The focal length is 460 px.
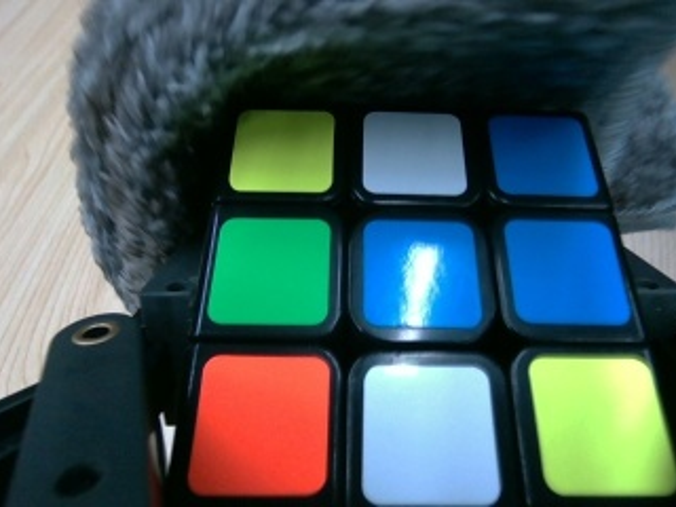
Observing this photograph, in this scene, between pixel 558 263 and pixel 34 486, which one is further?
pixel 558 263

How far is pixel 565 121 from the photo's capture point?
8.1 centimetres

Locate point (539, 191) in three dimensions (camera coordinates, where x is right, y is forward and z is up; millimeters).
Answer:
(34, 74, 10)

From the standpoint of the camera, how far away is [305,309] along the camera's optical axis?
67mm

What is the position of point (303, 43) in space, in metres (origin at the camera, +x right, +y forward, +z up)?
(-0.006, 0.081, 0.037)

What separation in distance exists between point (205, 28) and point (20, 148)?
256mm

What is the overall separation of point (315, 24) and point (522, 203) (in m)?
0.05

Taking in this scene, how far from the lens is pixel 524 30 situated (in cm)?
8.0

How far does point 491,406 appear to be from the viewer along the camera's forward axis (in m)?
0.06

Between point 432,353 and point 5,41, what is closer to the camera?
point 432,353

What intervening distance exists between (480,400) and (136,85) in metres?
0.08

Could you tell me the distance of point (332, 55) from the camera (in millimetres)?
84

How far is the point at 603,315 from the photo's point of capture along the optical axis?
0.212 feet

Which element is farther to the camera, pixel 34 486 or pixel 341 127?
pixel 341 127

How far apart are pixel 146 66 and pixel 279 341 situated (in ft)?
0.17

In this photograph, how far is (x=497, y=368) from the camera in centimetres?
6.2

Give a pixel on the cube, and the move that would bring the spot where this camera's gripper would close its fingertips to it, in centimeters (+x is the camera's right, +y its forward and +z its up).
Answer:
(419, 307), offset (-0.3, -4.5, -0.6)

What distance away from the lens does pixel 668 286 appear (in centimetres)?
7.1
